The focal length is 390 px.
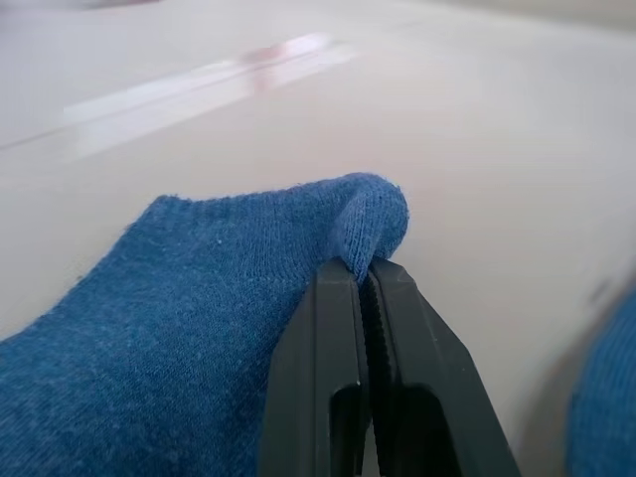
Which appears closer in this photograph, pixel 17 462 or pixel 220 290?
pixel 17 462

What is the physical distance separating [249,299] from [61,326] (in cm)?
4.5

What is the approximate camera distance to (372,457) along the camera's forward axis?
6.8 centimetres

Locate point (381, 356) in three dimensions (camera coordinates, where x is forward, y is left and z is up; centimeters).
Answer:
(6.6, -1.1, -2.0)

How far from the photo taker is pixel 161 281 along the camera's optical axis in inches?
4.15

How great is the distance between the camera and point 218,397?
81 mm

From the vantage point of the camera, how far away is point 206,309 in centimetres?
9.5

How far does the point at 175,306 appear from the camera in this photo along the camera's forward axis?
0.315 feet

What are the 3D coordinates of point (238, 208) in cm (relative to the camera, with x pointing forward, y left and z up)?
(13.5, 2.8, 1.1)

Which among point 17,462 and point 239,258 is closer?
point 17,462

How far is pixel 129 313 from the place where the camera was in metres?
0.094

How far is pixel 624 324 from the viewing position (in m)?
0.094

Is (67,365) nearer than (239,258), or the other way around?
(67,365)

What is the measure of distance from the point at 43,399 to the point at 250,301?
4.5 centimetres

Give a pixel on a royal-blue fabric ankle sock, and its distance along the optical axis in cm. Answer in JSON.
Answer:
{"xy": [180, 329], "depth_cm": 9.0}

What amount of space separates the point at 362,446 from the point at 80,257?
2.81 inches

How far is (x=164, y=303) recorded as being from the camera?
0.319 ft

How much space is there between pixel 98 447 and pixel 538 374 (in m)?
0.088
